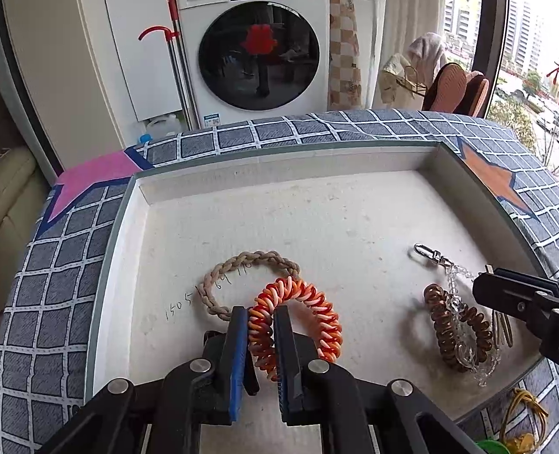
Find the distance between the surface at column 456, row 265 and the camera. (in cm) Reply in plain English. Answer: The distance from the camera to the surface at column 456, row 265 is 16.0 centimeters.
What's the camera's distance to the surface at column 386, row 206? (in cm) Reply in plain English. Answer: From the viewpoint of this photo, the surface at column 386, row 206 is 20.9 centimeters away.
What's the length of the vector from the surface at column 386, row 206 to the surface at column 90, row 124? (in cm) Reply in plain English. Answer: The distance from the surface at column 386, row 206 to the surface at column 90, row 124 is 88.1 centimeters.
